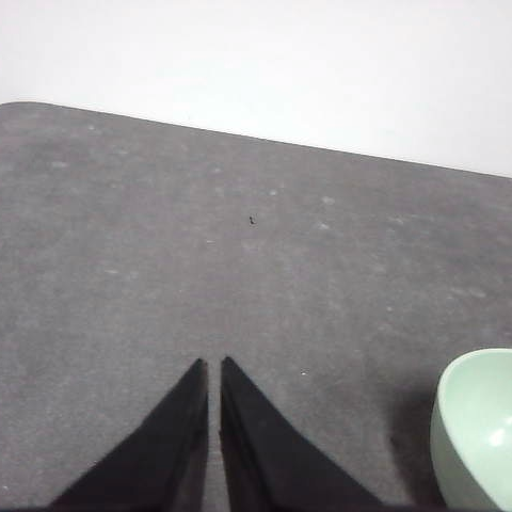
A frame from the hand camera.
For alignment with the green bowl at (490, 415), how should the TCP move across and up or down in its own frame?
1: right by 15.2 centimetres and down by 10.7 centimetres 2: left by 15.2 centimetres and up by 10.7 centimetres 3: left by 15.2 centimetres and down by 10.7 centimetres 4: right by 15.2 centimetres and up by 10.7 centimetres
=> 1
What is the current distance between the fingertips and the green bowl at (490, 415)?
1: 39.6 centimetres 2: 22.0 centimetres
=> 2
